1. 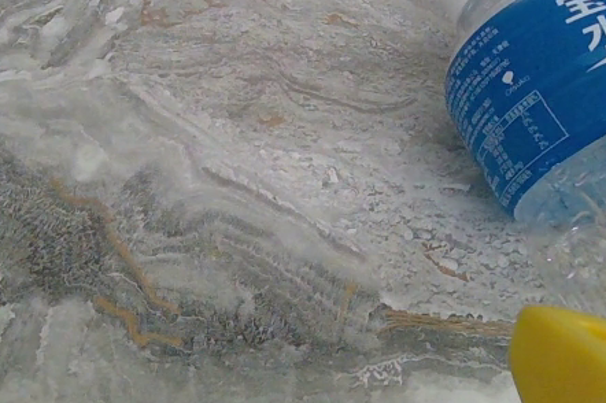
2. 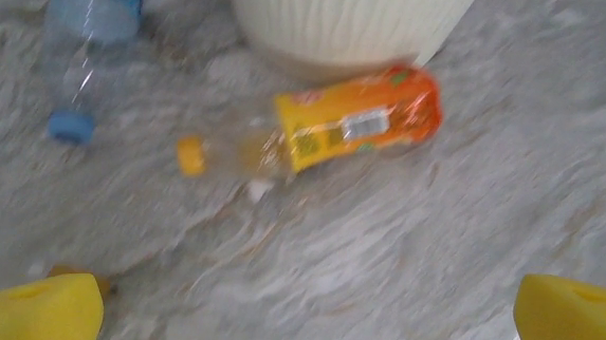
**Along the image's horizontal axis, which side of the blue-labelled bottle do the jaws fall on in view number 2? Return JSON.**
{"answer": "right"}

